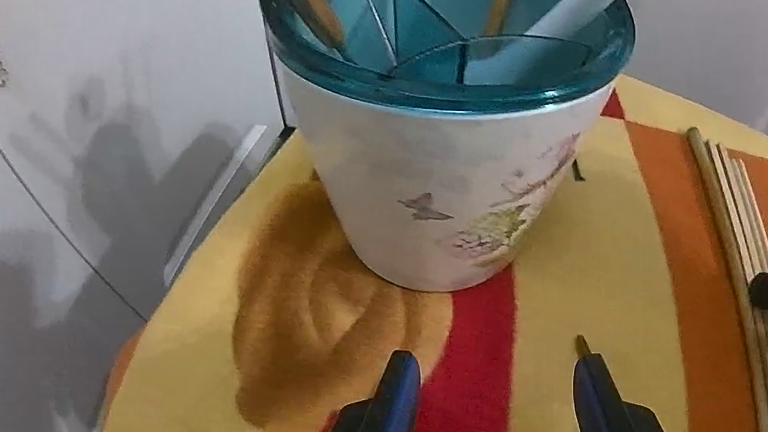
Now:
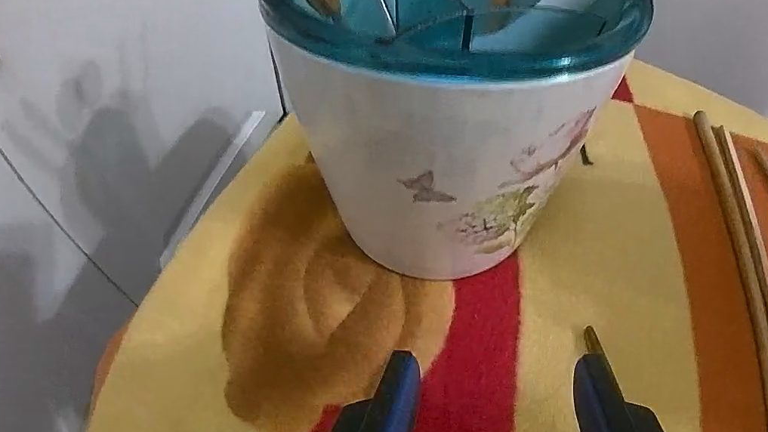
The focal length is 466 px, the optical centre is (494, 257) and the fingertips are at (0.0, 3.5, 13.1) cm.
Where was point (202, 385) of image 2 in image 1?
[213, 393]
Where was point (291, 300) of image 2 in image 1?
[296, 311]
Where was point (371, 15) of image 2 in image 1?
[372, 44]
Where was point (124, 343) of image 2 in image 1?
[136, 353]
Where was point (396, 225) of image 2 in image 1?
[397, 241]
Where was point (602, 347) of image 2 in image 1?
[594, 354]
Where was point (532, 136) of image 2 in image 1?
[521, 160]
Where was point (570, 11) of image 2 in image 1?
[557, 40]
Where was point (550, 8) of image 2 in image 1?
[538, 37]
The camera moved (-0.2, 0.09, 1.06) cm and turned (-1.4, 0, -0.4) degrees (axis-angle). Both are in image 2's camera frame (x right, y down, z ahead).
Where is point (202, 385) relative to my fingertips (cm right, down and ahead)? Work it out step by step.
Match in image 1: (213, 393)
Lens distortion: too large to triangulate
Estimated depth: about 15.2 cm
Right of the camera: about -11.5 cm
Down from the camera: about 5.0 cm
From the fingertips = (right, down, depth) - fingertips = (-11.5, 5.0, 15.2) - (0.0, 3.5, 13.1) = (-11.5, 1.5, 2.1) cm
If I closed now, would that point be between the fingertips? no
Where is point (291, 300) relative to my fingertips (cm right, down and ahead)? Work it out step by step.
Match in image 1: (296, 311)
Lens distortion: small
Without the rotation = (296, 311) rotated by (1.4, 0, 0.4) degrees = (296, 298)
Parallax in x = 296 - 291 = 5 px, too small to triangulate
Estimated depth: about 17.8 cm
Right of the camera: about -8.3 cm
Down from the camera: about 1.8 cm
From the fingertips = (right, down, depth) - fingertips = (-8.3, 1.8, 17.8) - (0.0, 3.5, 13.1) = (-8.3, -1.7, 4.7) cm
If I closed now, would that point be between the fingertips? no
